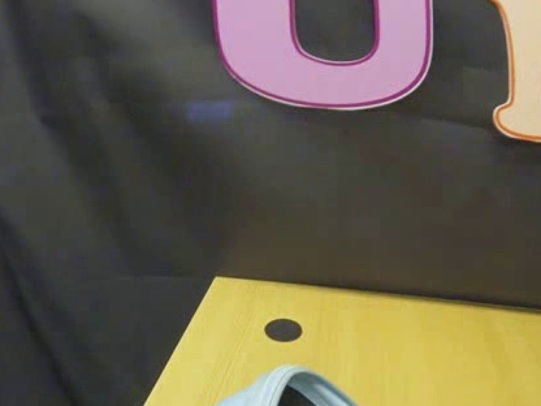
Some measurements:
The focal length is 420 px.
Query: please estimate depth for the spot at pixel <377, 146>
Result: It's about 56.2 centimetres away.
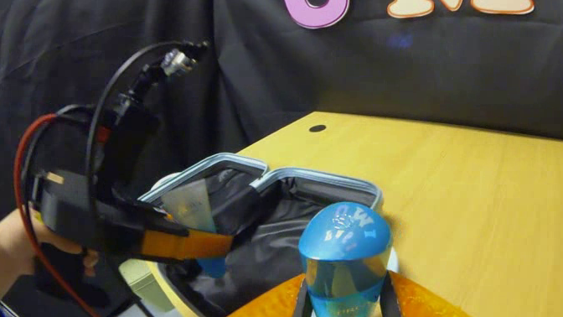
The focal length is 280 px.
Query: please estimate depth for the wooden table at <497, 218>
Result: It's about 31.4 centimetres away.
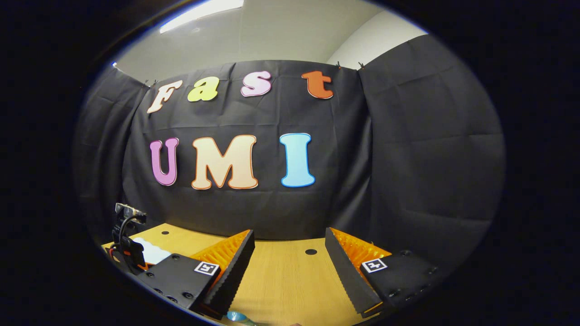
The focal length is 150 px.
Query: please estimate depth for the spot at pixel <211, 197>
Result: It's about 67.7 centimetres away.
